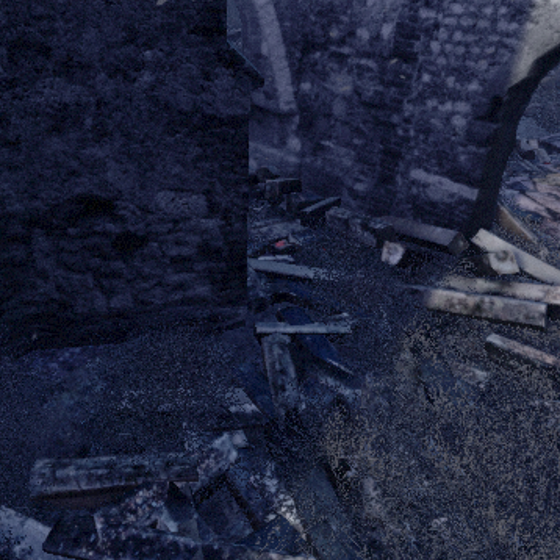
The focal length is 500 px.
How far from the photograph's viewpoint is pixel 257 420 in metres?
3.42

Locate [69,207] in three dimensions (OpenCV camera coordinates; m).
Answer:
(-1.47, -0.52, 3.40)

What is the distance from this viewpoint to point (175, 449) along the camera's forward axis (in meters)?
3.21

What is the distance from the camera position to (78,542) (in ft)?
8.85

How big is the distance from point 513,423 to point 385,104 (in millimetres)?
3251

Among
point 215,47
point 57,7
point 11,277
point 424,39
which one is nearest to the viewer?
point 57,7

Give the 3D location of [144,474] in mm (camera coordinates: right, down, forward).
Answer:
(-756, 1053, 2908)

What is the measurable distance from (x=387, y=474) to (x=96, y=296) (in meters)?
2.40

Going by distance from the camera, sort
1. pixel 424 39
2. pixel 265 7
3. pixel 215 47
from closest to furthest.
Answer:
pixel 215 47 → pixel 424 39 → pixel 265 7

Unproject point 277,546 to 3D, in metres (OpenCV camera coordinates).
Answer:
(-0.02, 1.32, 2.73)

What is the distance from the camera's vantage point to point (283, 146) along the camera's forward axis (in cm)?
624

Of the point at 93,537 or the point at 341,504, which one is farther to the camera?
the point at 341,504

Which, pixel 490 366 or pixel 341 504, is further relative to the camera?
pixel 490 366

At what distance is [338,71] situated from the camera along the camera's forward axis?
5.30m

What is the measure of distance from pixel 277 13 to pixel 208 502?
195 inches

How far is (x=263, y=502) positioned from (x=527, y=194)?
19.7 feet

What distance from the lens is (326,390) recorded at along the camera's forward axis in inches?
147

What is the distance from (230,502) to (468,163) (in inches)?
140

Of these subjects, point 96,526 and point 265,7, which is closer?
point 96,526

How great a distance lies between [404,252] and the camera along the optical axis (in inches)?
181

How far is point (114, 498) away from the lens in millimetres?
2981

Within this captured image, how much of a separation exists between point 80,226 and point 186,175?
2.75ft

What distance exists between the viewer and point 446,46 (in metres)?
4.39
